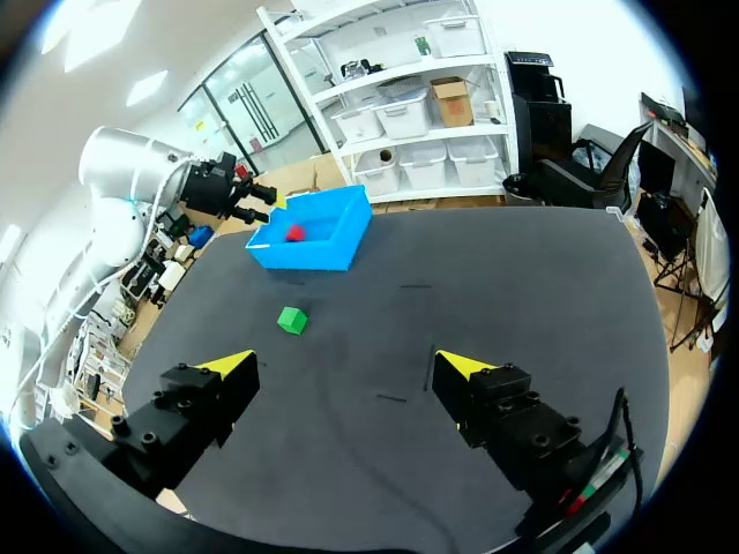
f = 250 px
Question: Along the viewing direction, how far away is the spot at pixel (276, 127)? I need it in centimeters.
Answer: 324.0

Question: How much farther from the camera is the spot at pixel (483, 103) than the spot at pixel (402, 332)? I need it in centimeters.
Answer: 84.5

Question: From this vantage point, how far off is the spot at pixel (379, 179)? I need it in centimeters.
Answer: 155.7

